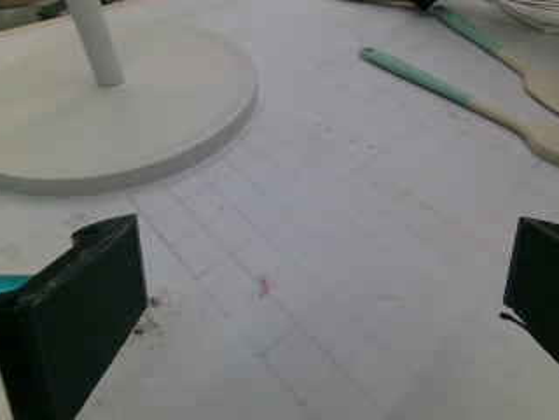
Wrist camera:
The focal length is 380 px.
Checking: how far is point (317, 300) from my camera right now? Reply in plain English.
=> Along the camera's viewing axis, point (317, 300) is 16.9 cm out.
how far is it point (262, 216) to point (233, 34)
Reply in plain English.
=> The 3D distance between point (262, 216) and point (233, 34) comes to 22.8 cm.
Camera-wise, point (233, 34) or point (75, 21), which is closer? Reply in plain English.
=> Comparing how far point (233, 34) and point (75, 21) are from the camera, the nearer is point (75, 21).
